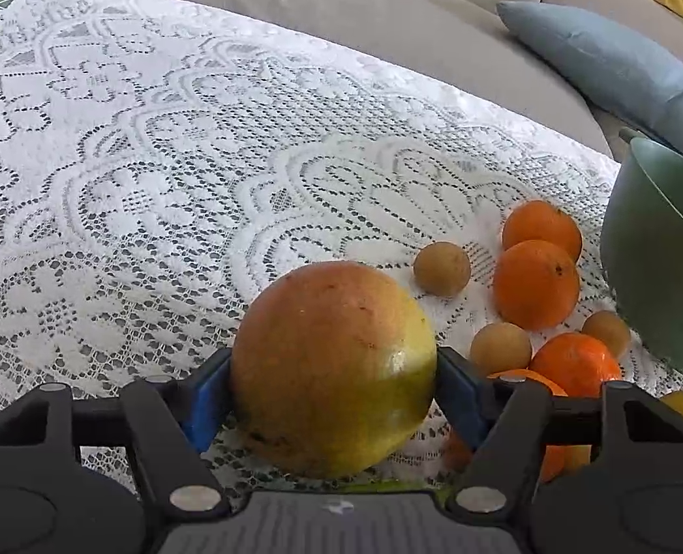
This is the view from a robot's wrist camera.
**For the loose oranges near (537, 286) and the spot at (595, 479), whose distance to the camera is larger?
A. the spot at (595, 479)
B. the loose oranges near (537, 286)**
B.

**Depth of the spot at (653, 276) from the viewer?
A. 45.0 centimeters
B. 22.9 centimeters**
B.

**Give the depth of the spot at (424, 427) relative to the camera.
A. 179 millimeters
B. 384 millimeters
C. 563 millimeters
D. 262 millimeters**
A.

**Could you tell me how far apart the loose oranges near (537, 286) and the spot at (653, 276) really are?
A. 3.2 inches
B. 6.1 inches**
A.

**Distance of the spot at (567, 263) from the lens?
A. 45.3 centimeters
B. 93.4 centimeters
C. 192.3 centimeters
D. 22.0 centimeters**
D.

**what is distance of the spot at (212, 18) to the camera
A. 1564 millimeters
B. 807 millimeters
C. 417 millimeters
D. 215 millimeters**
C.

